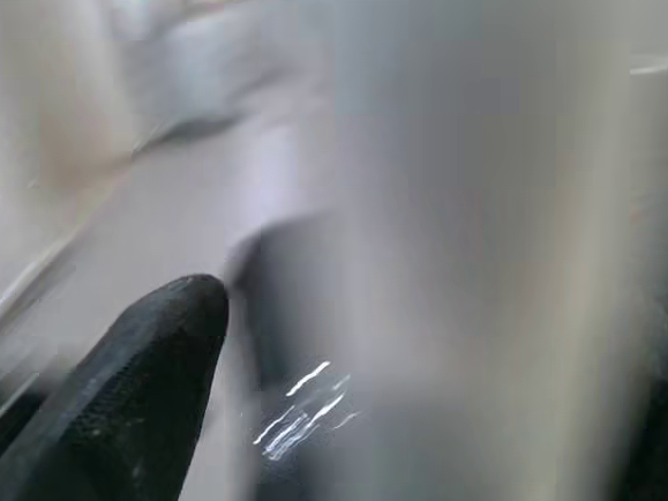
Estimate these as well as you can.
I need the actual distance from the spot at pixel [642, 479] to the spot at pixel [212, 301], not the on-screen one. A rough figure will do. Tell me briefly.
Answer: My estimate is 8 centimetres.
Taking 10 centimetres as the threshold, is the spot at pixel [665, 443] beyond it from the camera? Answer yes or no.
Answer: No
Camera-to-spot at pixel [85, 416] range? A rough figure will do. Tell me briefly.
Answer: Approximately 6 centimetres.
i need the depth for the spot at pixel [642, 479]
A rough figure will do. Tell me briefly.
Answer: Depth: 7 centimetres.
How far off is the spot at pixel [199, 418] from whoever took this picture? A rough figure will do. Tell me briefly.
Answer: I'd say 8 centimetres.
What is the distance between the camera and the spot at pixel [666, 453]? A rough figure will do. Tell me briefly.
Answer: I'd estimate 7 centimetres.
